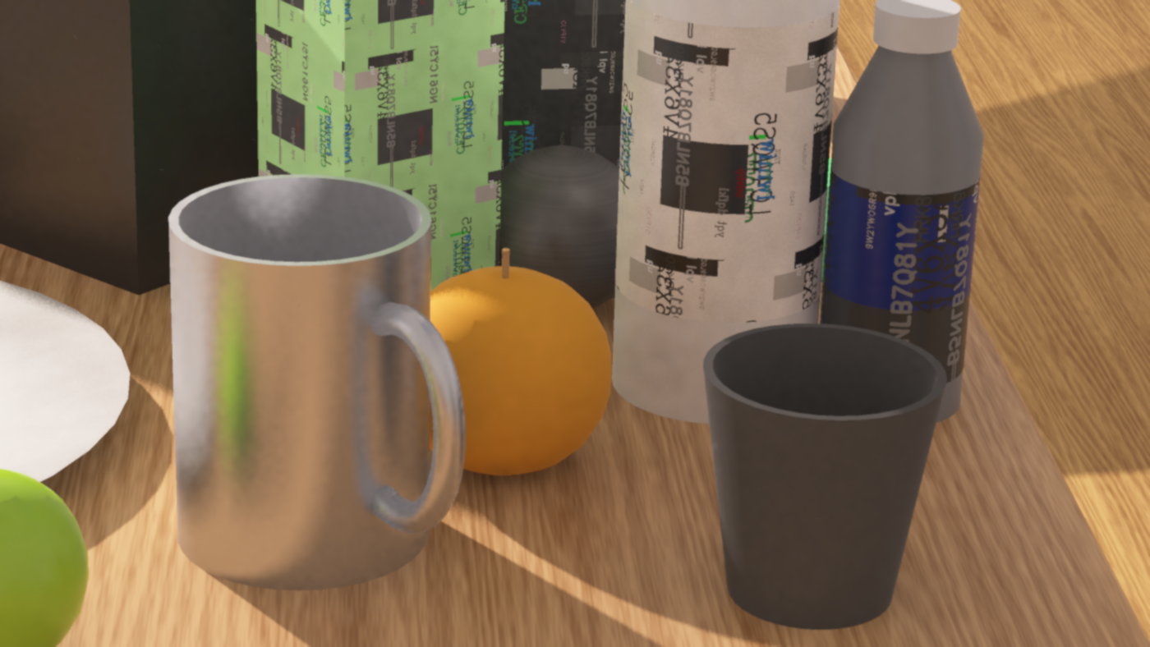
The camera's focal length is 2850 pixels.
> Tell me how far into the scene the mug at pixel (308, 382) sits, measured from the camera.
883 mm
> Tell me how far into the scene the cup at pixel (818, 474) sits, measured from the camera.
866 mm
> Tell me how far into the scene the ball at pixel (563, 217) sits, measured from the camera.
1091 mm
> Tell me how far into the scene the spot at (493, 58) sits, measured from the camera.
1065 mm
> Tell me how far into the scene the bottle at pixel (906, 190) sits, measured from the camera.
1006 mm
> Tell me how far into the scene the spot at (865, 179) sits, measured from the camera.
1010 mm
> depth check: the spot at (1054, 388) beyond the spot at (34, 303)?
yes
